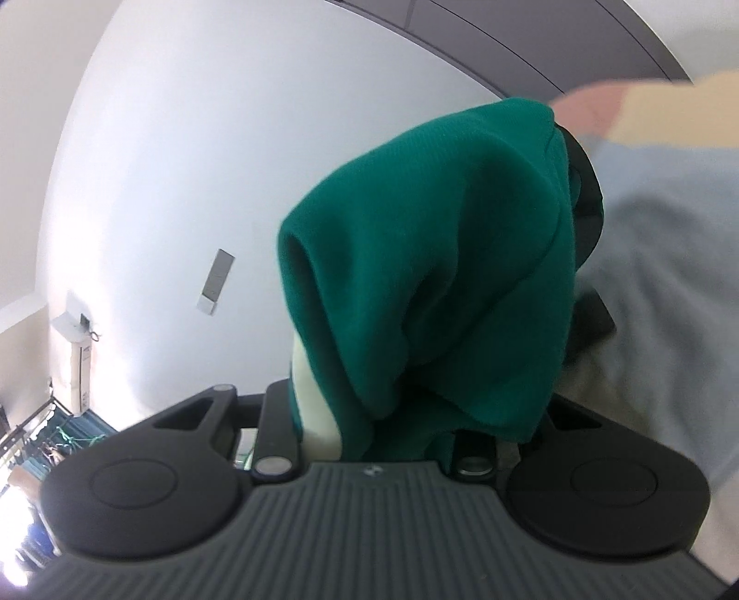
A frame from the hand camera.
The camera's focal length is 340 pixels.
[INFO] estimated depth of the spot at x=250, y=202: 137.0 cm
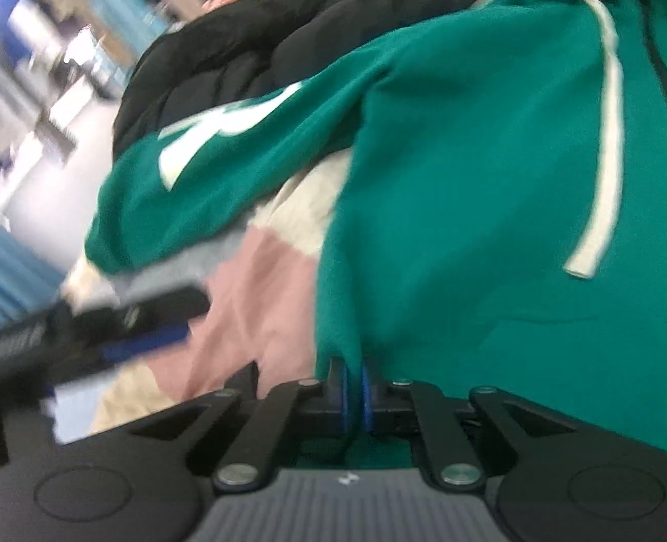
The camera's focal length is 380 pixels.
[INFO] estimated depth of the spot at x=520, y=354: 15.7 cm
